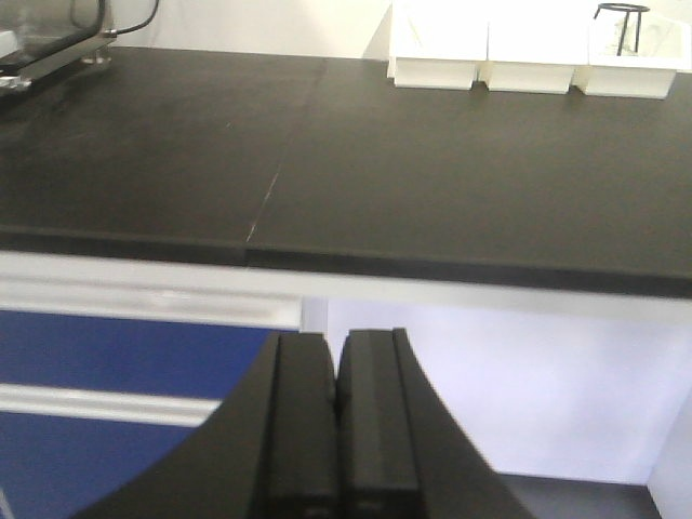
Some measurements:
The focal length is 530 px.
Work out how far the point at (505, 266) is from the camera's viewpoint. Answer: 44.9 centimeters
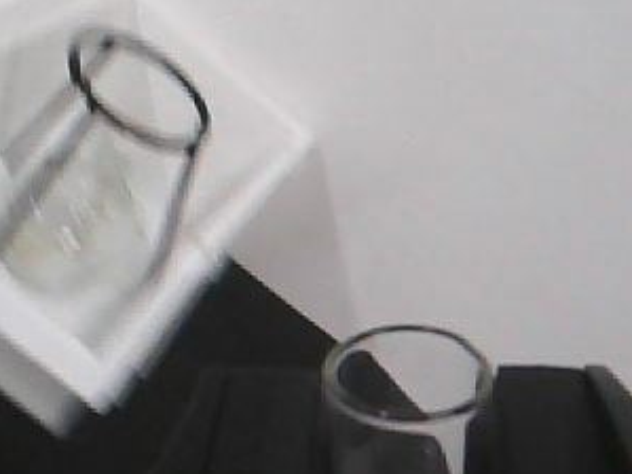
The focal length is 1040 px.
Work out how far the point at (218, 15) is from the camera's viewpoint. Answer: 66.2 centimeters
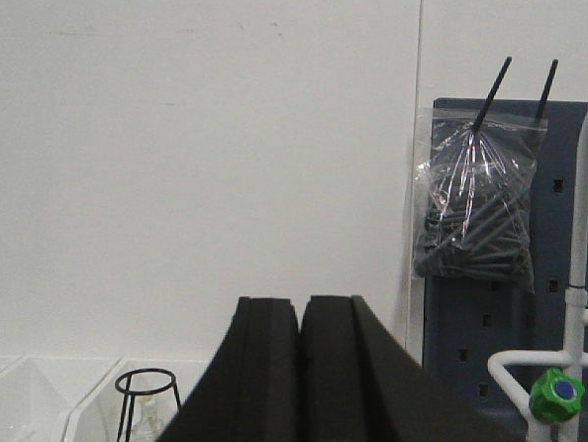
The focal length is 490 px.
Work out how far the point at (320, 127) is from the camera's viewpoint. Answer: 80.2 centimeters
